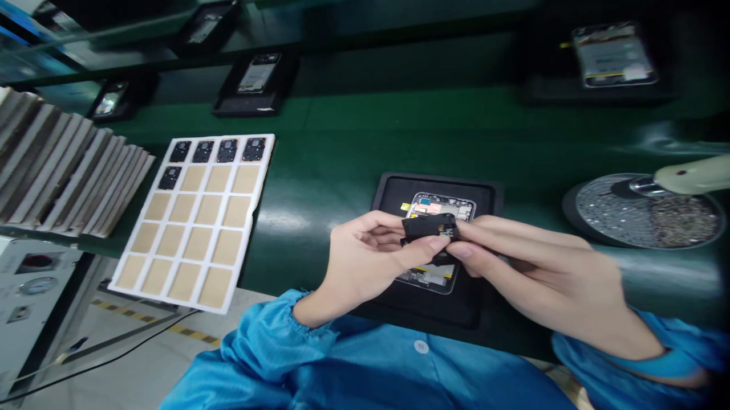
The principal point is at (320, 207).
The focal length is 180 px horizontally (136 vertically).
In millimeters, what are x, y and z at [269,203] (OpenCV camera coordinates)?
(-93, -10, 333)

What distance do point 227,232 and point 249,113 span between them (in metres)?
0.345

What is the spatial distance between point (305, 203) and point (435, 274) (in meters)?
0.224

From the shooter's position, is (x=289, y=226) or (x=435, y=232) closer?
(x=435, y=232)

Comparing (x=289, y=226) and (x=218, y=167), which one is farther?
(x=218, y=167)

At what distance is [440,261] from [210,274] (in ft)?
1.099

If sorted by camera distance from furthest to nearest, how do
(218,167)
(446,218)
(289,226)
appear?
(218,167) > (289,226) > (446,218)

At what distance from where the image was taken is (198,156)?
38.9 cm

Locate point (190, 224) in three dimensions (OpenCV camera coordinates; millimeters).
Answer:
(-245, 41, 347)

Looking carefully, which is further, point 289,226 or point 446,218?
point 289,226

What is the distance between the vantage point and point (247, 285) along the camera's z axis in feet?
0.968

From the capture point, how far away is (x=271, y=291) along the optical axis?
27.5 centimetres

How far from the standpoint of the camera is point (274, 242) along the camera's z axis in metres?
0.303

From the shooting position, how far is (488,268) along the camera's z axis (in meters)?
0.138

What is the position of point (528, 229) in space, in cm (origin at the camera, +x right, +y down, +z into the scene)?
(15.5, 2.2, 13.7)

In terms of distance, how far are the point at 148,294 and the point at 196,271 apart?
93 millimetres

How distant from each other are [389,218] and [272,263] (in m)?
0.216

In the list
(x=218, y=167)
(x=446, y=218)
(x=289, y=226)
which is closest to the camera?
(x=446, y=218)

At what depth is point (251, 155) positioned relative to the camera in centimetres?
35.8

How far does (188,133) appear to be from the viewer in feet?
1.387

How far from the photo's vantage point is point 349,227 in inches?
7.06

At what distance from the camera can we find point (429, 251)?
0.466ft

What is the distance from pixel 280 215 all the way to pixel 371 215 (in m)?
0.185
